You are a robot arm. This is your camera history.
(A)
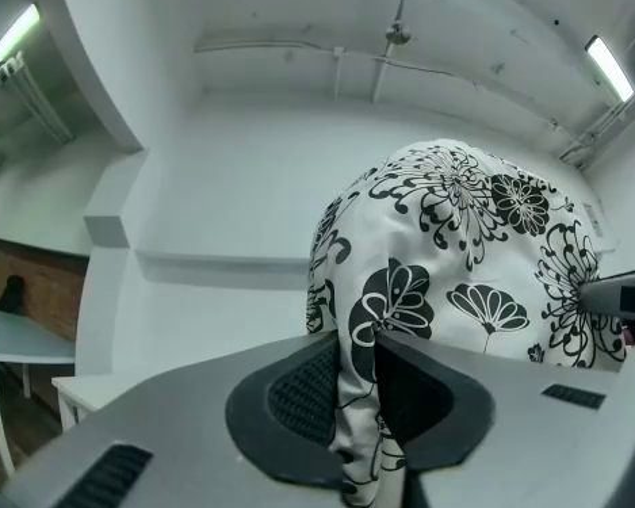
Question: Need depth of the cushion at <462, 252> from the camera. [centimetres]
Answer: 11.4 cm

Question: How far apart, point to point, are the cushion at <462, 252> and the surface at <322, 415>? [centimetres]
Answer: 12.5 cm

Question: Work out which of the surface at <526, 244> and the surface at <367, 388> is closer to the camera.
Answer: The surface at <367, 388>

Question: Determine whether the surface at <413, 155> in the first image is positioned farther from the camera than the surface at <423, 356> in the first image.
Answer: Yes

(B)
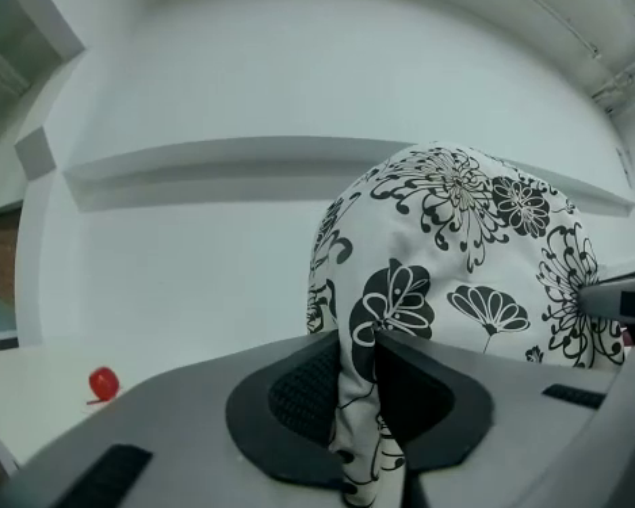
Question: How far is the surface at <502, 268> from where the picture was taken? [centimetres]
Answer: 12.1 cm

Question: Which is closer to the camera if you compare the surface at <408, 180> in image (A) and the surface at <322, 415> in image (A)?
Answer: The surface at <322, 415> in image (A)

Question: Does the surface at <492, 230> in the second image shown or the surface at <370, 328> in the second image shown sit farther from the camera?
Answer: The surface at <492, 230> in the second image shown

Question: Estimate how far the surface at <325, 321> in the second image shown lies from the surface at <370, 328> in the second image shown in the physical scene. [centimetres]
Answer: 2.5 cm

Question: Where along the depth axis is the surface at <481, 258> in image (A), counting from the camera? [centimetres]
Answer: 12.0 cm

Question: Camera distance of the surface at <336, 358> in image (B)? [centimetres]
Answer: 9.9 cm

